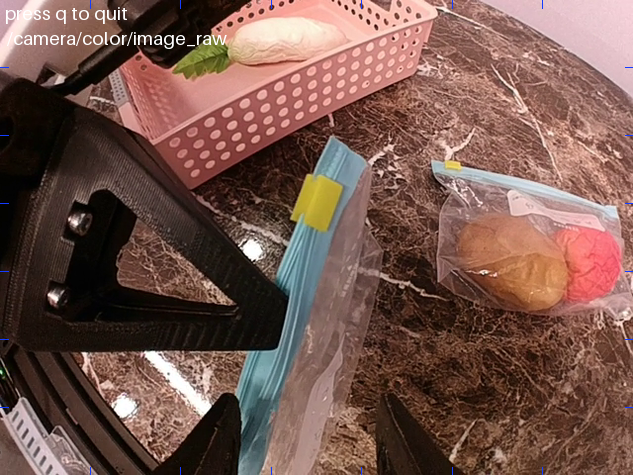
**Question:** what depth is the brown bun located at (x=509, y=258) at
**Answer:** That's 192 millimeters.

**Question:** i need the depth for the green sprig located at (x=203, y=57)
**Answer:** The green sprig located at (x=203, y=57) sits about 327 millimeters away.

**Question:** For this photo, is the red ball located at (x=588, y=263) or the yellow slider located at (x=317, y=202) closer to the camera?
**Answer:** That would be the yellow slider.

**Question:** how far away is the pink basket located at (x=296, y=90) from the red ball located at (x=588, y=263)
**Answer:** That's roughly 260 millimeters.

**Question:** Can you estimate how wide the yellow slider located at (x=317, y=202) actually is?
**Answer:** Around 11 millimeters, I'd say.

